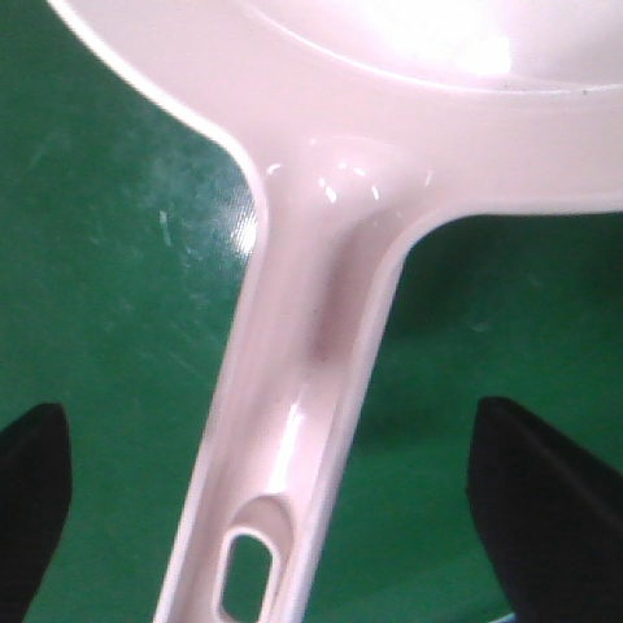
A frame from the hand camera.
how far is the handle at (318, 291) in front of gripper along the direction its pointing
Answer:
Approximately 14 millimeters
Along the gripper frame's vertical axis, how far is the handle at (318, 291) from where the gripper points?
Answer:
Up by 25 millimeters
